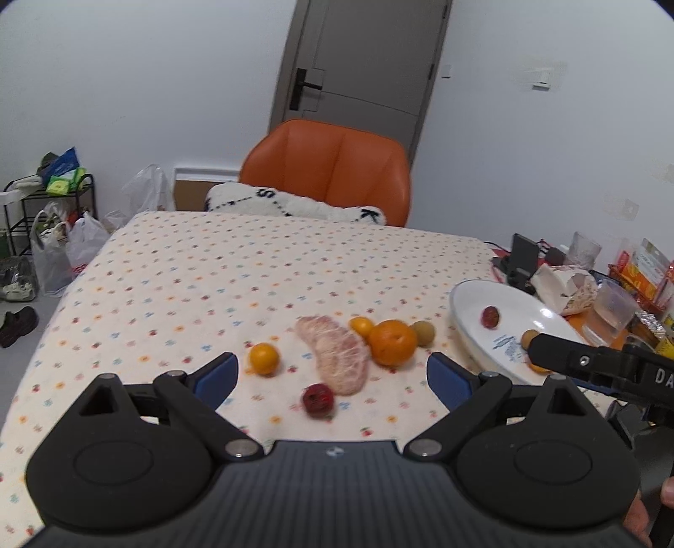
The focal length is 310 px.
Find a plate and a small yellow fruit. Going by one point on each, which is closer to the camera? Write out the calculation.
Plate: pixel (532, 315), depth ≈ 37.1 cm
Small yellow fruit: pixel (263, 356), depth ≈ 23.2 cm
Comparison: 23.2 < 37.1
Closer to the camera: small yellow fruit
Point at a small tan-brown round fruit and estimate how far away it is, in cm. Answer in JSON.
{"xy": [424, 330], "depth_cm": 30.4}
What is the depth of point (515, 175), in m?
1.07
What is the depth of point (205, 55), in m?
1.19
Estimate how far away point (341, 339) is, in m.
0.27
